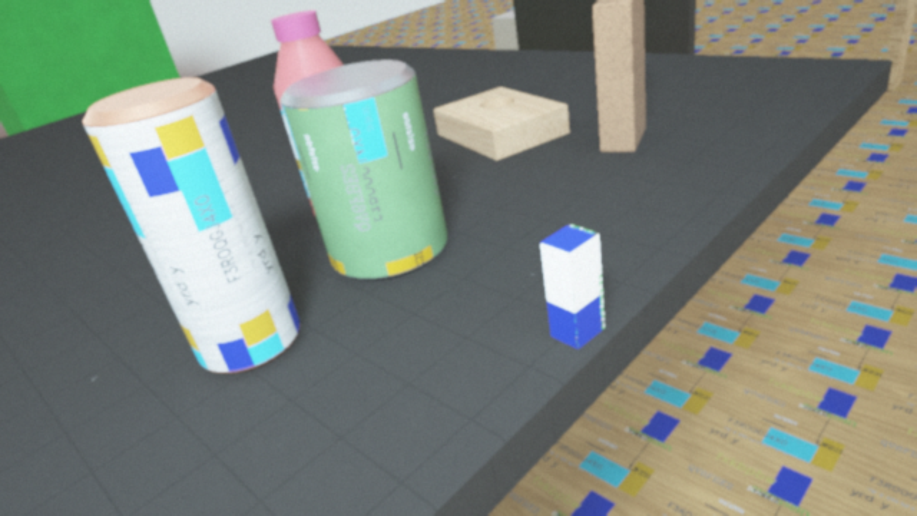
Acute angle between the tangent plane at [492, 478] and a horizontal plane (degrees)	90
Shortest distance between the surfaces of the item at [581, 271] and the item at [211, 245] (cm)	13.0
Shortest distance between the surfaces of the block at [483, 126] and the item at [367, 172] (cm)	11.0
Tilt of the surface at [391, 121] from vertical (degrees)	0
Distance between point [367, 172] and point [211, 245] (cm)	9.0
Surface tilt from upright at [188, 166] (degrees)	0
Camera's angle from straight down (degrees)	60
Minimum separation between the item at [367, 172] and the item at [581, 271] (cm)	10.1
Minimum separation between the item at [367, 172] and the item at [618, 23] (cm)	15.2
